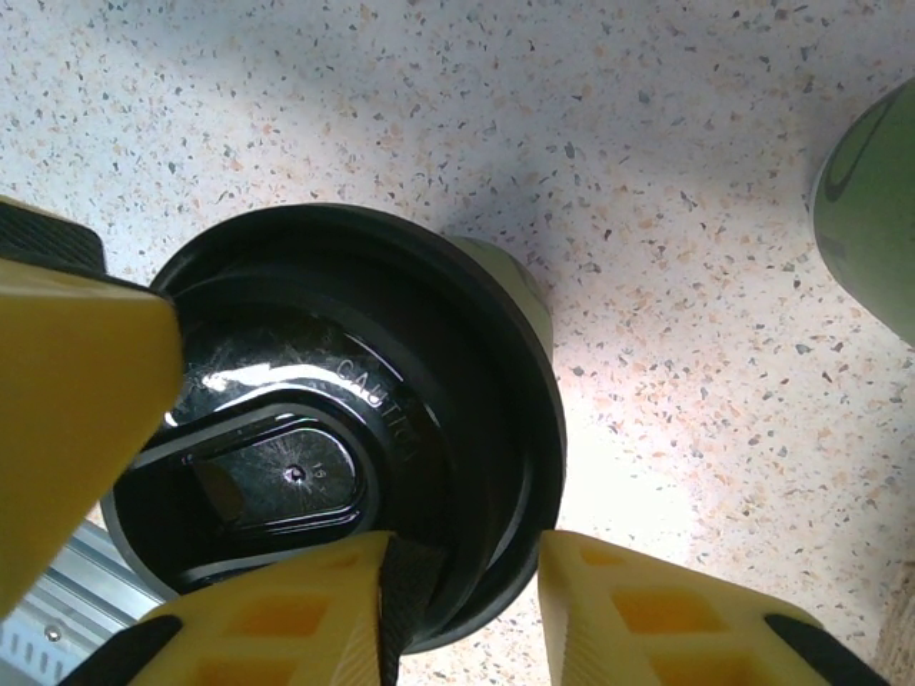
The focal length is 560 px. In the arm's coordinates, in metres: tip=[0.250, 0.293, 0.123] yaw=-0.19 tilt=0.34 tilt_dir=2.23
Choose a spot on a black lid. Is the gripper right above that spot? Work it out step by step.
Black lid: at (343, 429)
Going straight down, the gripper lands at: (467, 556)
Offset right in the image ≈ -0.018 m
Offset up in the image ≈ 0.023 m
Image right, in the arm's axes = (cos(yaw), sin(yaw)) = (cos(-0.19), sin(-0.19)) = (0.982, -0.189)
Image up, in the arm's axes = (-sin(yaw), cos(yaw)) = (0.189, 0.982)
Move = offset right × image right + offset up × image up = -0.018 × (0.982, -0.189) + 0.023 × (0.189, 0.982) = (-0.013, 0.026) m
New position = tip + move = (0.250, 0.293) + (-0.013, 0.026) = (0.237, 0.319) m
Distance to move = √((-0.013)² + 0.026²) = 0.029 m
Lined up (within 0.02 m)? 0.029 ≥ 0.02, so no
